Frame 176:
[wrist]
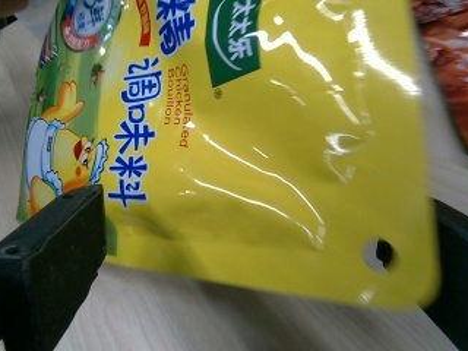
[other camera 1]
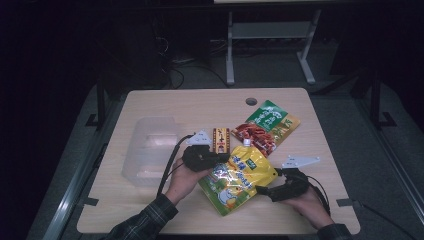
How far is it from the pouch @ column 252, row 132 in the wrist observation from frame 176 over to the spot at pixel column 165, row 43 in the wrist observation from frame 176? approx. 1.7 inches
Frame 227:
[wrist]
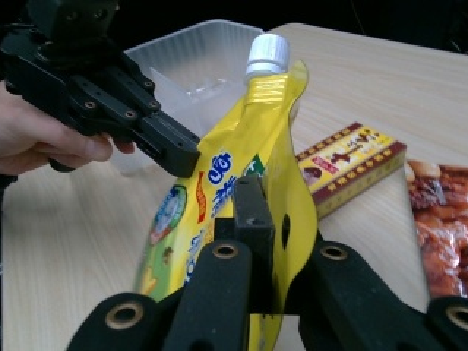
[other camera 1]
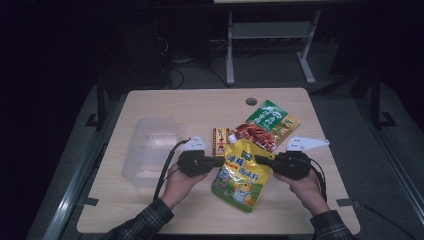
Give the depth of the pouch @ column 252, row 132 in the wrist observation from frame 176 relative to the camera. approx. 3.2 inches
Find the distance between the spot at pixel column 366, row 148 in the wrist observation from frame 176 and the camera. approx. 2.7 inches
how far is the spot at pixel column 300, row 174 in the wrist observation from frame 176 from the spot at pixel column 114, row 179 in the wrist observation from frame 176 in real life approx. 2.3 inches
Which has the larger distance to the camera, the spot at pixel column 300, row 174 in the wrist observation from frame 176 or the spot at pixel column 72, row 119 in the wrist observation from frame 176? the spot at pixel column 72, row 119 in the wrist observation from frame 176
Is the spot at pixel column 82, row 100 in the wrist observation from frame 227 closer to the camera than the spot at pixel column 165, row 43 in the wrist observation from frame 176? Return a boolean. false
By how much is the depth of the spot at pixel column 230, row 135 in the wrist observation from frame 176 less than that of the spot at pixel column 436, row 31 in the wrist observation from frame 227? 43.7 inches
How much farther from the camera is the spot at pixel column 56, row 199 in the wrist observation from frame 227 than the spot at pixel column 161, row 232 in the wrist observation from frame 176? 10.4 inches
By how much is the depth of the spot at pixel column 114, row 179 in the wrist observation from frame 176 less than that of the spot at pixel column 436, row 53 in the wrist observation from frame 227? 13.9 inches
